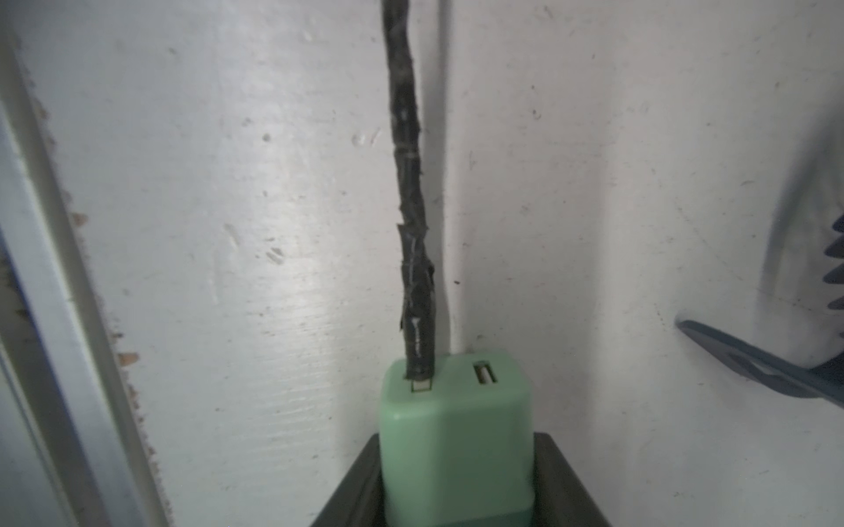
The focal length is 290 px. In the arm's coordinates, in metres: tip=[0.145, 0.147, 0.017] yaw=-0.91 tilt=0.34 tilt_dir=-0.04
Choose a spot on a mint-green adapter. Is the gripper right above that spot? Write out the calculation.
Mint-green adapter: pixel (455, 440)
Going straight down, the gripper lands at: (453, 443)
Gap right in the image ≈ -0.006 m
Gap up in the image ≈ 0.019 m
Image right, in the arm's axes = (cos(yaw), sin(yaw)) = (cos(-0.91), sin(-0.91)) = (0.614, -0.790)
Image up, in the arm's axes = (-sin(yaw), cos(yaw)) = (0.790, 0.614)
Move = gap right × image right + gap up × image up = -0.006 × (0.614, -0.790) + 0.019 × (0.790, 0.614) = (0.011, 0.016) m
Goal = tip + move = (0.145, 0.147) + (0.011, 0.016) = (0.156, 0.163) m
Length of the move = √(0.011² + 0.016²) = 0.019 m
Lined up (within 0.02 m)? 0.019 < 0.02, so yes
